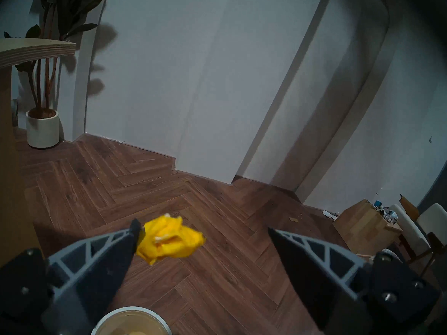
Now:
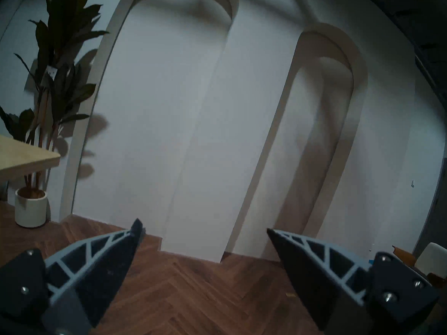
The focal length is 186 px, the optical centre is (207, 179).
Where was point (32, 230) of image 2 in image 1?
[46, 150]
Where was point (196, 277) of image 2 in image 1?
[208, 195]
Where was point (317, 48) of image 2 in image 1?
out of view
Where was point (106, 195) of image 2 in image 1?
[118, 113]
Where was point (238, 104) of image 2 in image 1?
[267, 14]
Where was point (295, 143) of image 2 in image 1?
[324, 68]
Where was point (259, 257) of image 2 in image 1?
[268, 183]
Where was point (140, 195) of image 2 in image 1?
[153, 114]
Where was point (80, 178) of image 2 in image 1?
[90, 95]
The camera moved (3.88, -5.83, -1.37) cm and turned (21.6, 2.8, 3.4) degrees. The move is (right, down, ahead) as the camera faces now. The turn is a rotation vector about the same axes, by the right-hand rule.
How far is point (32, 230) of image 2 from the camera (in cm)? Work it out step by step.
Match in image 1: (46, 150)
Lens distortion: too large to triangulate
Estimated depth ≈ 102.6 cm
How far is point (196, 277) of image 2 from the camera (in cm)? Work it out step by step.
Match in image 1: (208, 195)
Lens distortion: small
Corrected for the turn = (208, 195) rotated by (-21.6, -2.8, -3.4) degrees = (202, 272)
Disparity in x = 202 - 196 = 6 px, too small to triangulate
Estimated depth ≈ 121.6 cm
